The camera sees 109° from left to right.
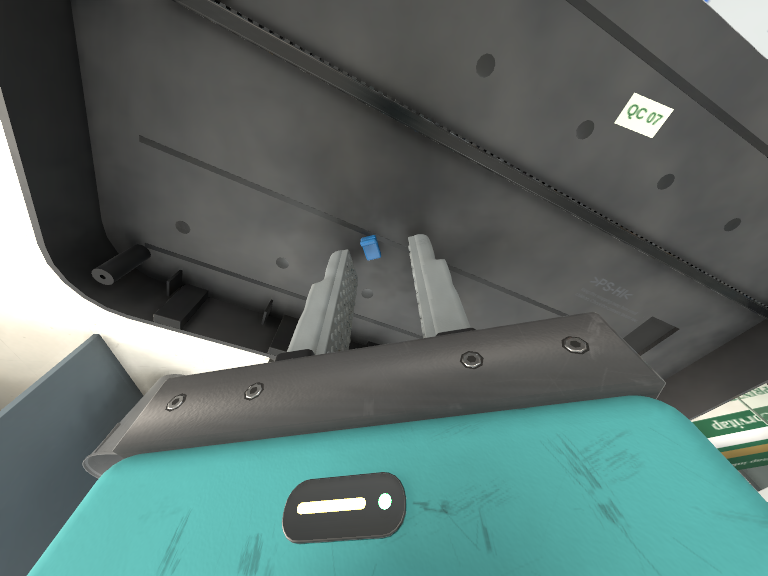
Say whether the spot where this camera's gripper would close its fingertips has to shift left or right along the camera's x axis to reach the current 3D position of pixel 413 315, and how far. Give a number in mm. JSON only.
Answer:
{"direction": "right", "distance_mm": 22}

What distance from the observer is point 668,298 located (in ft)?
0.610

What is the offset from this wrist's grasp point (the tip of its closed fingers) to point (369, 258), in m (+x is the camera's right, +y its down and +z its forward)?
(-0.007, -0.001, 0.012)

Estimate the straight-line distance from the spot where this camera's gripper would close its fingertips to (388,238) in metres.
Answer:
0.016

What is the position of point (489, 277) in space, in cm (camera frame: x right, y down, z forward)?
(6.8, -0.7, 17.6)

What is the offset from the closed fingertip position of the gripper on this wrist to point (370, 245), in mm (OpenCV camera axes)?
(-7, -8, 7)

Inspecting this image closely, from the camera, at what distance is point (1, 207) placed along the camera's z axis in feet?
2.027

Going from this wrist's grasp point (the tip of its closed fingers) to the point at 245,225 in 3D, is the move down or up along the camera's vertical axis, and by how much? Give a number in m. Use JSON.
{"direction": "up", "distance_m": 0.019}

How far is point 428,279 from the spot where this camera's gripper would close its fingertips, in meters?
0.050

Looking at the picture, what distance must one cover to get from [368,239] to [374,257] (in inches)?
0.50

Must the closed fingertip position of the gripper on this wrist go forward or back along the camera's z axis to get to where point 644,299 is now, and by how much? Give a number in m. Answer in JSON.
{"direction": "forward", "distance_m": 0.034}

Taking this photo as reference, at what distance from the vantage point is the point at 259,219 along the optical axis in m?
0.154

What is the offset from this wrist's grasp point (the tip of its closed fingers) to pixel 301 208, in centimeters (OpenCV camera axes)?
(-4.4, -2.7, -0.2)

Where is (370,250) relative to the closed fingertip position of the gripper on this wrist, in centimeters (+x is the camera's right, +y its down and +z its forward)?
(-0.7, -0.6, 0.8)

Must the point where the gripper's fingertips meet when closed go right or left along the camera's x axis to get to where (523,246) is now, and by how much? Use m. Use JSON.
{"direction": "right", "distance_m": 0.084}

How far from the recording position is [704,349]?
21.5 cm

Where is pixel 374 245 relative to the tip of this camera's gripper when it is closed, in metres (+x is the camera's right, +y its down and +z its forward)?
(-0.004, -0.008, 0.007)

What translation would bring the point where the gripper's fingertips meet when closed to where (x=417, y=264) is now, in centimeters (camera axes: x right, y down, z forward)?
(1.6, 0.6, -3.2)
